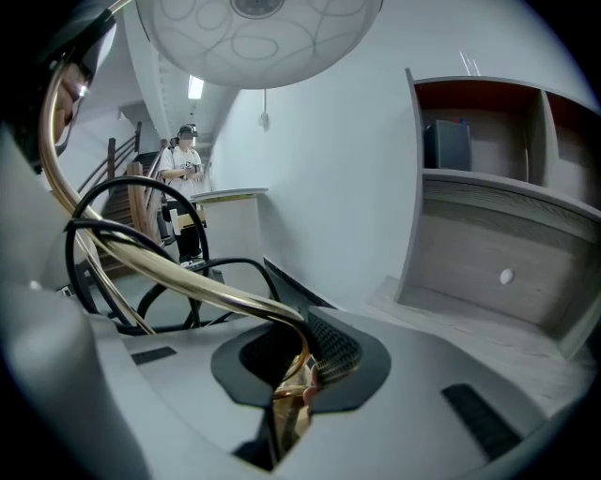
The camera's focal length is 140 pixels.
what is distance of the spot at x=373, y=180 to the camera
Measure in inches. about 18.1 in
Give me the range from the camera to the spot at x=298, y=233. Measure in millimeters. about 883 mm
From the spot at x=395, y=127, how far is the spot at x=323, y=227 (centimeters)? about 51.6 cm
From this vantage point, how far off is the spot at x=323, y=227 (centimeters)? about 70.6 cm
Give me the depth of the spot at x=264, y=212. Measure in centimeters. about 120.0 cm
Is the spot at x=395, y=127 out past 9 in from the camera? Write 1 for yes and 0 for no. 1
